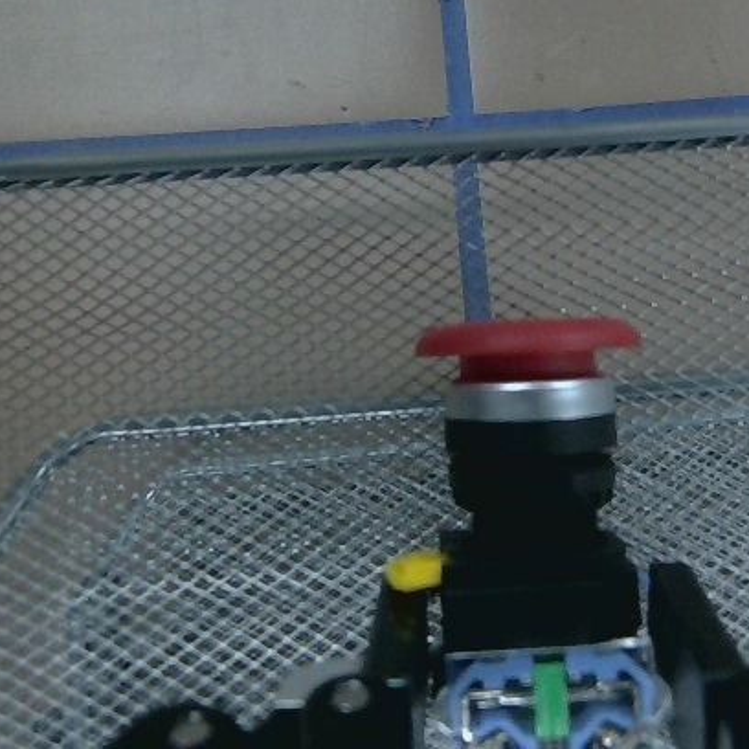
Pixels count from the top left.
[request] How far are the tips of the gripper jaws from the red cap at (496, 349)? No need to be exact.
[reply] approx 0.05 m
